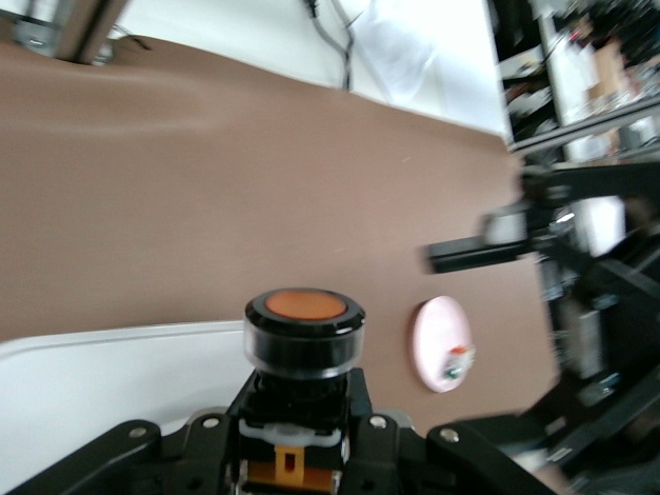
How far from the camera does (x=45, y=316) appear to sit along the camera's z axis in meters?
0.39

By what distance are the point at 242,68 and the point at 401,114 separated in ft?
1.25

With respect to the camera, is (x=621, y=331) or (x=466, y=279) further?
(x=466, y=279)

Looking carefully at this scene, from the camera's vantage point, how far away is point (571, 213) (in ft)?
0.95

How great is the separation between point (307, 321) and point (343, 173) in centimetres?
60.4

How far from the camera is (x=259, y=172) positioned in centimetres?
58.3

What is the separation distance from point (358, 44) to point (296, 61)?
7.22 inches

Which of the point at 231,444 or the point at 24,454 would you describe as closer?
the point at 231,444

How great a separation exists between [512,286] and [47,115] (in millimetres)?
1057

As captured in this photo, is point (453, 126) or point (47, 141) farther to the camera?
point (453, 126)

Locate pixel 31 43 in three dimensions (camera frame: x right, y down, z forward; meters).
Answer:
(-0.302, -0.206, 0.412)

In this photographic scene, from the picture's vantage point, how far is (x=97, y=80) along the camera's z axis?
1.482 feet

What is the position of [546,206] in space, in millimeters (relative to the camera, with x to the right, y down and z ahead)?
(123, -23, 229)

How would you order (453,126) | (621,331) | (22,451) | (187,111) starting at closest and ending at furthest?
(621,331) → (22,451) → (187,111) → (453,126)

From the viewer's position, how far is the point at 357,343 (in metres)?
0.12

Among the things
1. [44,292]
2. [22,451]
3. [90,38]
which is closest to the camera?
[22,451]

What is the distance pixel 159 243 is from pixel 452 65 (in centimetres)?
89.2

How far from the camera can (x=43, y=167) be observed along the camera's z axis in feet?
1.33

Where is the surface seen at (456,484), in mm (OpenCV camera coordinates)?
(31, 59, 100)

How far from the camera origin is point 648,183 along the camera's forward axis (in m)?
0.22

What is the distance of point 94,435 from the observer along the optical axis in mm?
272

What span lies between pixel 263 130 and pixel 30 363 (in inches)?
17.11

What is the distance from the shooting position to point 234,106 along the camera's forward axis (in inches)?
22.52
